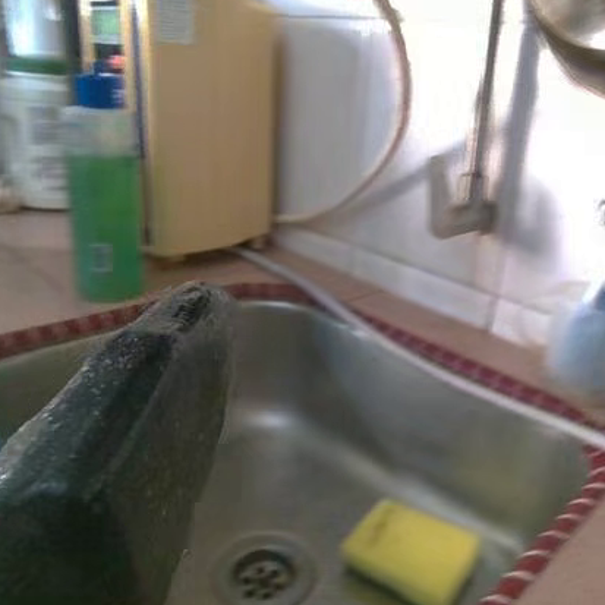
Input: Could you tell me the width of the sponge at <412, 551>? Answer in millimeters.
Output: It measures about 100 mm.
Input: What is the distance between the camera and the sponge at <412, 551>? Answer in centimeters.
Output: Close to 47.1 cm.
